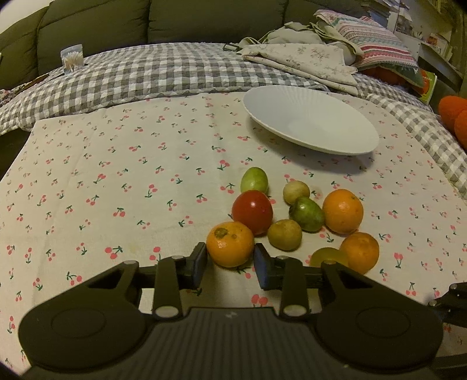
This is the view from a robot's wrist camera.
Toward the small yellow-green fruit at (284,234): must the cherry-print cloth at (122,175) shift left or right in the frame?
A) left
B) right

B) right

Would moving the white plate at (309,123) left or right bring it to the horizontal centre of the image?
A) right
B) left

B) left

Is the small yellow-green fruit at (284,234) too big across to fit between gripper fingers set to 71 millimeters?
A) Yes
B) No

B) No

